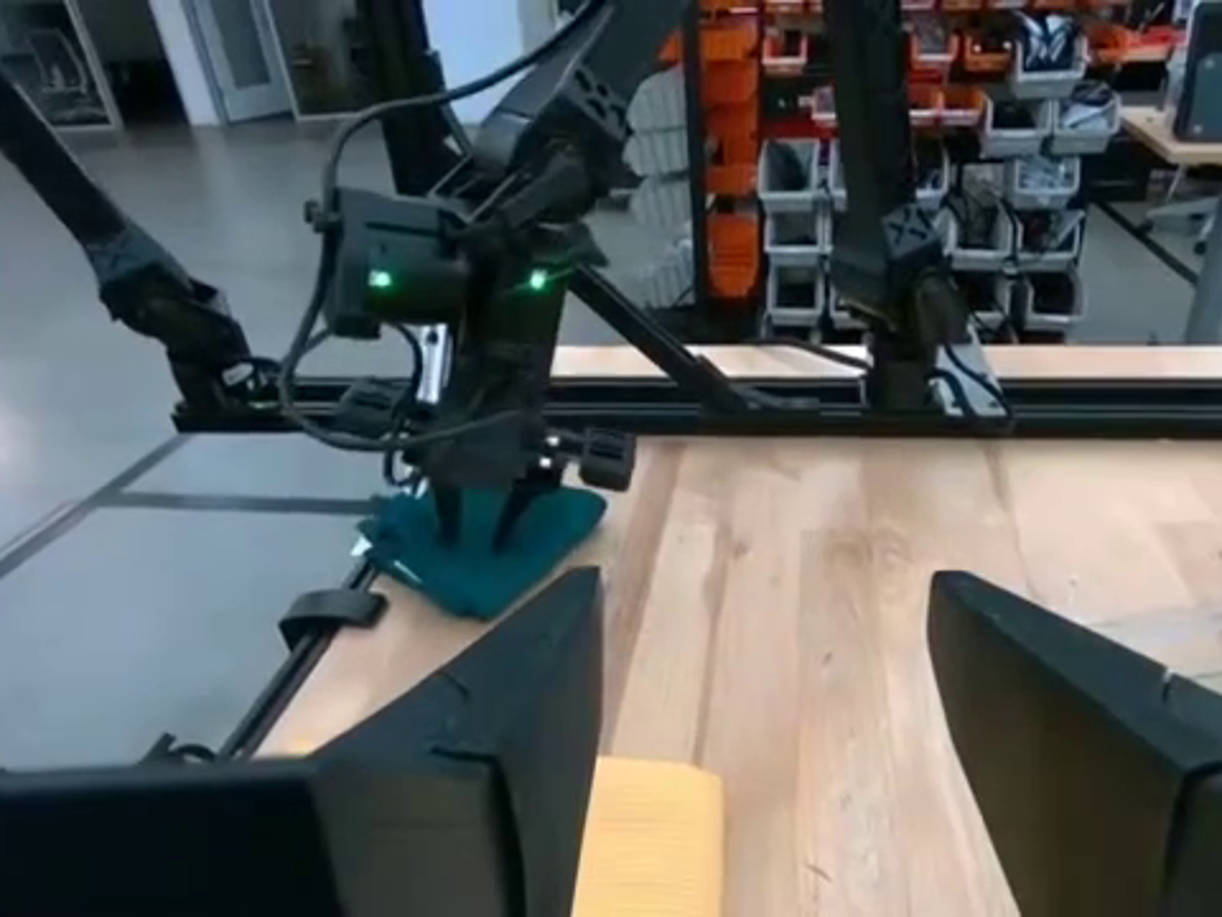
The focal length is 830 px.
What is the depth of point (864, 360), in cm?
74.7
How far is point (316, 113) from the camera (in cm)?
538.7
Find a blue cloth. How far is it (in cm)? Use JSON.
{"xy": [474, 576], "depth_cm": 51.9}
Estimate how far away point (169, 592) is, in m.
1.819
